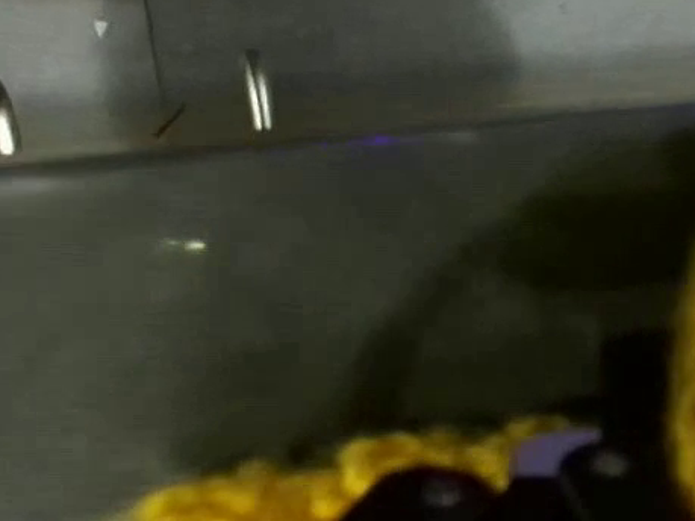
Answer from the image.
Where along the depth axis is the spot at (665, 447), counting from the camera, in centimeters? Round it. 13 cm
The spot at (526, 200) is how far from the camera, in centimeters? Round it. 16 cm
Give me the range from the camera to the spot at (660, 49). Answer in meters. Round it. 1.07 m
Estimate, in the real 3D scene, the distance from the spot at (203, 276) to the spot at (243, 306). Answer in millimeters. 7 mm
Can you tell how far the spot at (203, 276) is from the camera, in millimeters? 163 mm
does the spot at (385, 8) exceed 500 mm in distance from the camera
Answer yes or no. Yes
